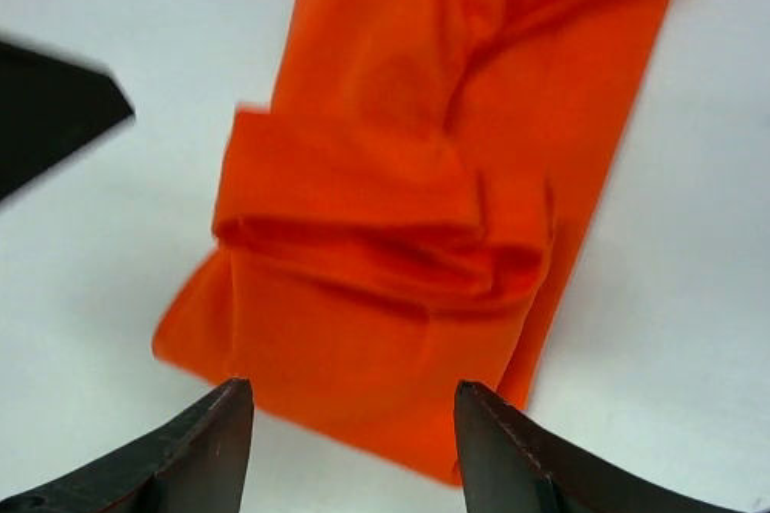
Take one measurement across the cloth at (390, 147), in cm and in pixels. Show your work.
Real size ≈ 14.9 cm
Edges: (271, 104), (589, 221)
Size in pixels = √((589 - 271)² + (221 - 104)²) = 339 px
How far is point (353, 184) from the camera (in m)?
0.191
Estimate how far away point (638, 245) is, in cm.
23.6
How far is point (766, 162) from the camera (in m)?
0.224
